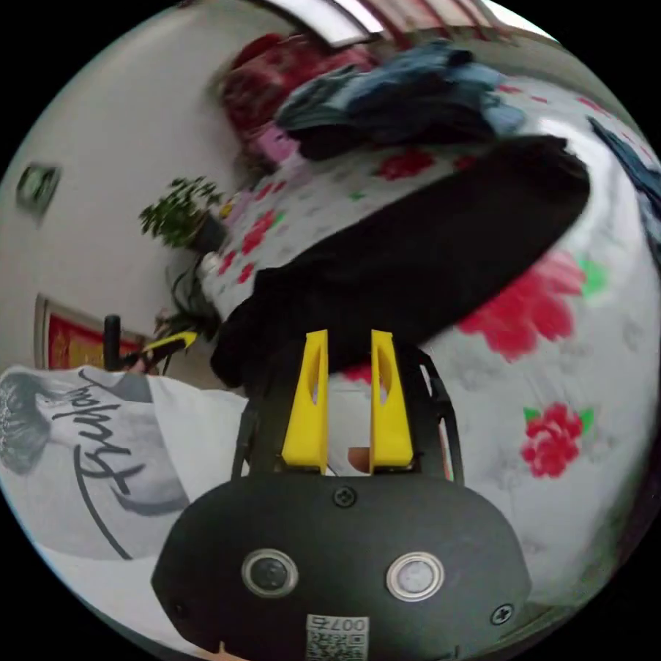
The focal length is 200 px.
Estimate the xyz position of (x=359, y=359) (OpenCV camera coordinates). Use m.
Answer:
(0.040, 0.040, 0.273)

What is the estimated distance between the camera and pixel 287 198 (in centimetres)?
66.8

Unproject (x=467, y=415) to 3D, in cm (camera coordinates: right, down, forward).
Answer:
(14.9, 9.1, 18.1)

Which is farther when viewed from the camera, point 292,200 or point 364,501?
point 292,200

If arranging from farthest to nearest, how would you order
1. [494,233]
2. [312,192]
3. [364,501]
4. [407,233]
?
[312,192]
[407,233]
[494,233]
[364,501]

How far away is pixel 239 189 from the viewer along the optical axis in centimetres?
114.8

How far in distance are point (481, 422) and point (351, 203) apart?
0.478 m

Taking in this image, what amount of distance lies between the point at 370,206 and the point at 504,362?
1.243 ft

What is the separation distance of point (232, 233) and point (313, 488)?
117.3 cm

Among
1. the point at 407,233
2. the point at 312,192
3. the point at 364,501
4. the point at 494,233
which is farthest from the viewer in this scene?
the point at 312,192

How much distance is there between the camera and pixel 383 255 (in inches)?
11.99

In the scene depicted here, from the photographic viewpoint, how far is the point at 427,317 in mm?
242

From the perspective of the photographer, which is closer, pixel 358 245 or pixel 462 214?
pixel 462 214

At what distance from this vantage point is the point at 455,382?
0.201 meters

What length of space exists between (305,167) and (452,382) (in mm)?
944

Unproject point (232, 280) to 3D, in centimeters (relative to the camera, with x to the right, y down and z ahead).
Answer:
(-35.3, -18.0, 68.0)

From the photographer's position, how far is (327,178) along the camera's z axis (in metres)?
0.552

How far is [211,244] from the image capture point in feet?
2.806

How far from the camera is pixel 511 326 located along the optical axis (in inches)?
7.00

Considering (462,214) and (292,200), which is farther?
(292,200)

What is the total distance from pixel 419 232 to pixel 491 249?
0.115 metres

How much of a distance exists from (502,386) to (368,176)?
1.726ft

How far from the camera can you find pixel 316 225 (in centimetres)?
47.2
